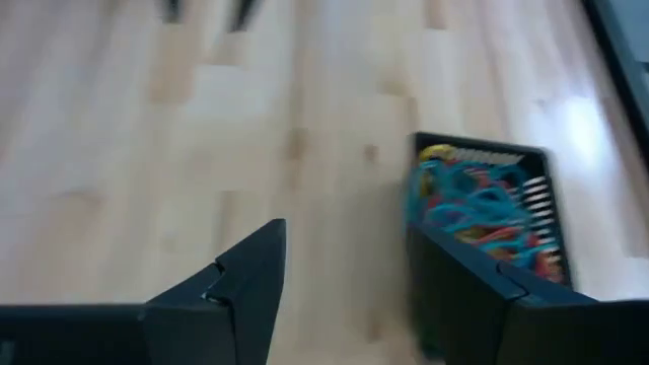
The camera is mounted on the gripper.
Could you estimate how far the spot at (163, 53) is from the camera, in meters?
Approximately 0.318 meters
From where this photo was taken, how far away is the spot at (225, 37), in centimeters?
Approximately 33.4 centimeters
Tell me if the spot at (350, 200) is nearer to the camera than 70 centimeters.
Yes
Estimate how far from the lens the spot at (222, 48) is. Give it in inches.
Approximately 12.9 inches
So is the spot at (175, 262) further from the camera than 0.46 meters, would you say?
No
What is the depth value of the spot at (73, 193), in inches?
Approximately 10.2 inches
